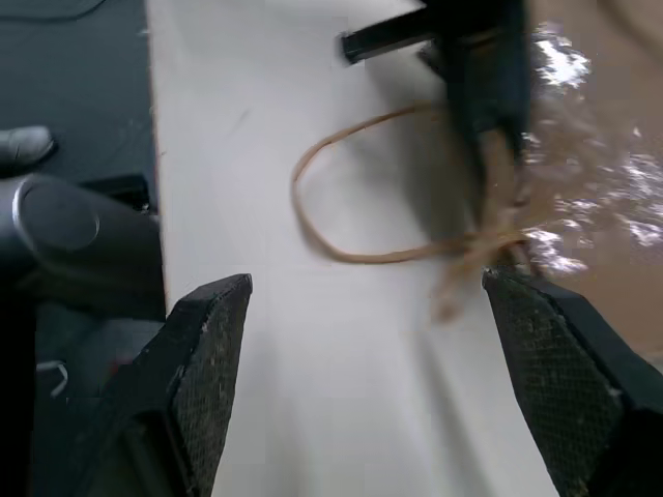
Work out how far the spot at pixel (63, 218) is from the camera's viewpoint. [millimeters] 305mm.
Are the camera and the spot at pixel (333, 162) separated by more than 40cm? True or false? False.
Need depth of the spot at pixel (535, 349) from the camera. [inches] 3.1in.
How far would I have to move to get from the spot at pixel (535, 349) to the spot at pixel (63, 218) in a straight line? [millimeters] 331mm.
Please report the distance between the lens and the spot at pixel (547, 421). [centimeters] 7.3cm.
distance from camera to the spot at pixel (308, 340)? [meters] 0.163m.
